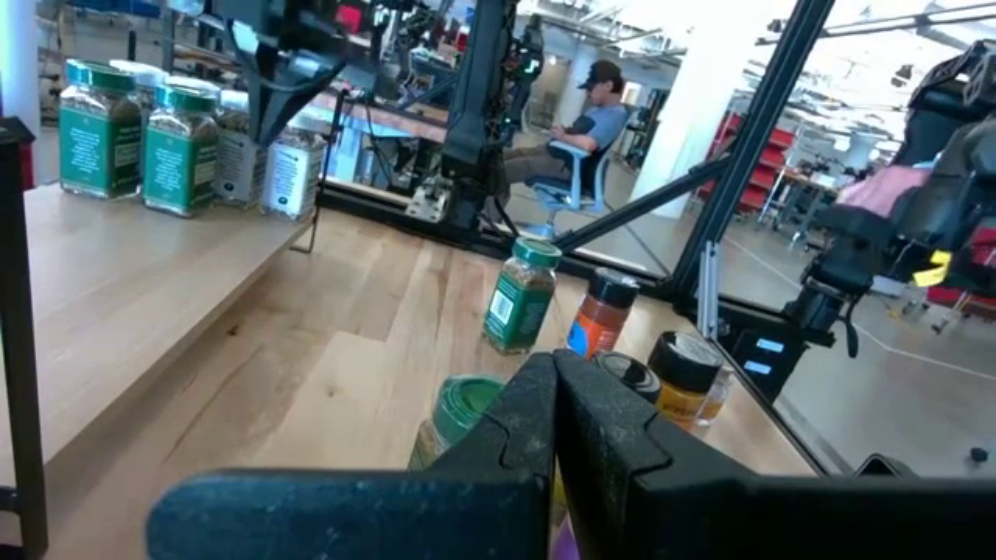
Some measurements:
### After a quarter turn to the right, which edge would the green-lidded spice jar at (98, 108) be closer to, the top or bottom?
top

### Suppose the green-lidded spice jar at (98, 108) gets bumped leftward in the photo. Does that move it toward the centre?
no

